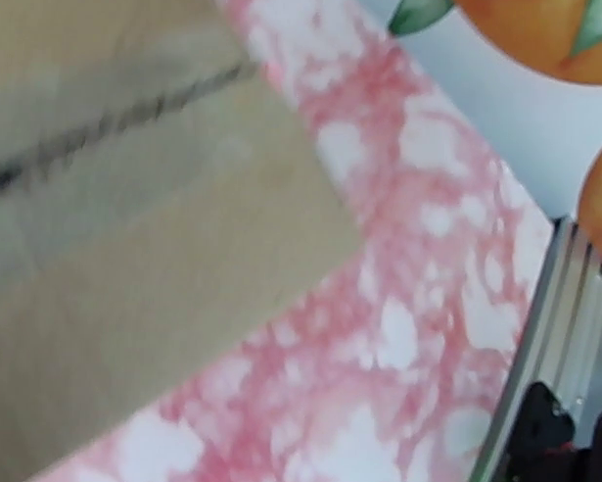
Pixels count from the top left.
Looking at the point at (451, 120) and the point at (347, 293), what sits nearer the lens is the point at (347, 293).
In camera coordinates, the point at (264, 248) has a depth of 7 inches.
From the point at (501, 449) to the point at (579, 178) it is 12 inches.
The distance between the camera and the point at (579, 178) comes out to 25 inches.
The range from the camera to the point at (501, 449) is 18 inches.
Measured point to point, the point at (264, 248) and the point at (451, 120) are 17 inches apart.
In this image, the depth of the point at (194, 390) is roughly 13 inches.
Between the point at (194, 390) and the point at (128, 273), the distance is 8 inches.
